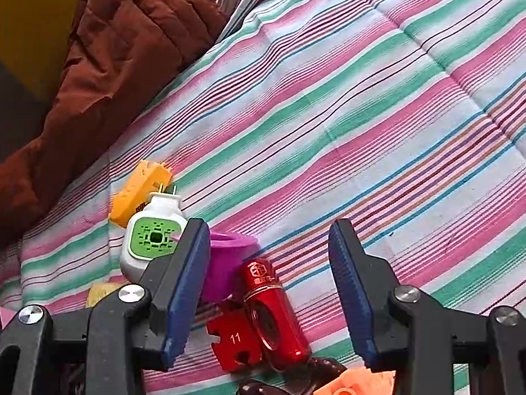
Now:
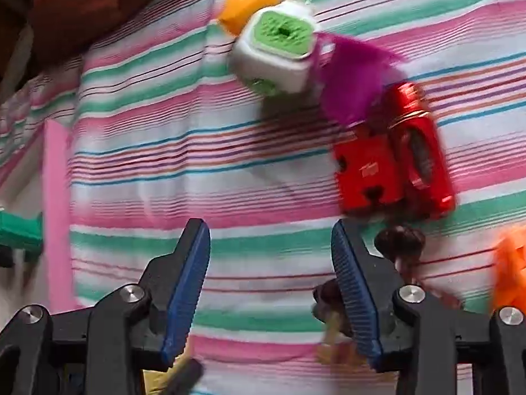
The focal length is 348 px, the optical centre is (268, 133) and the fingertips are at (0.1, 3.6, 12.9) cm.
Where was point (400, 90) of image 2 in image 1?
[249, 268]
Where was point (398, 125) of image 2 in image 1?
[248, 300]
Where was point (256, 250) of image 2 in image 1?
out of view
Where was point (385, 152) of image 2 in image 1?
[245, 322]
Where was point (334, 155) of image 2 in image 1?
[210, 329]
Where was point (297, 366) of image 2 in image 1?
out of view
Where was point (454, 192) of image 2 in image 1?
[308, 342]
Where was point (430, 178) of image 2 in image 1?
[280, 339]
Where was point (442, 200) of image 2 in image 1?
[295, 354]
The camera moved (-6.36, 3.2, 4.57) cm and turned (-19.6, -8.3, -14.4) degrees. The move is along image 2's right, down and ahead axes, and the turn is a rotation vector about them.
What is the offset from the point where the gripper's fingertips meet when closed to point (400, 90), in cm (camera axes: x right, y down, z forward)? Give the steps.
In image 1: (249, 268)
Lens distortion: too large to triangulate
Depth ≈ 17.2 cm
Right of the camera ≈ 6.9 cm
Down from the camera ≈ -2.3 cm
From the fingertips = (right, down, depth) − fingertips = (6.9, -2.3, 17.2) − (0.1, 3.6, 12.9) = (6.8, -5.9, 4.3) cm
Would the fingertips close on that exact spot? no
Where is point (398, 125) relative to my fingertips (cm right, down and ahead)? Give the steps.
In image 1: (248, 300)
Lens distortion: too large to triangulate
Depth ≈ 16.4 cm
Right of the camera ≈ 6.4 cm
Down from the camera ≈ -0.4 cm
From the fingertips = (right, down, depth) − fingertips = (6.4, -0.4, 16.4) − (0.1, 3.6, 12.9) = (6.3, -4.0, 3.5) cm
Would the fingertips close on that exact spot? no
